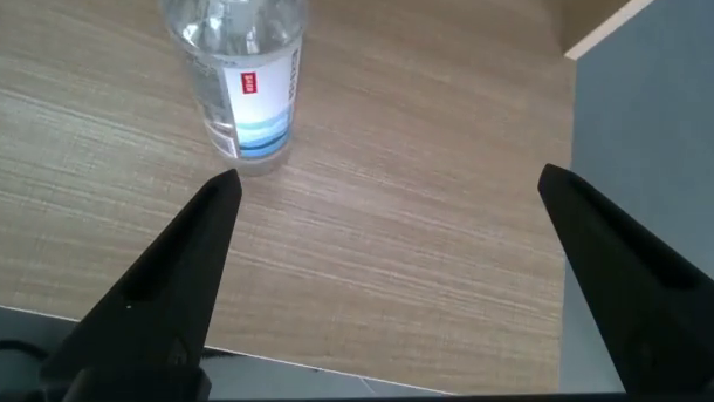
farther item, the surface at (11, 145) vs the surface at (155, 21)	surface at (155, 21)
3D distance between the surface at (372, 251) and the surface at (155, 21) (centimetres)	27.4
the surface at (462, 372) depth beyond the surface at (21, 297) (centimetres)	6.3
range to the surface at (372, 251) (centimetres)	33.6
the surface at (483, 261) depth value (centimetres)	35.8
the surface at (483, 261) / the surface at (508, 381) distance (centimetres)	10.8
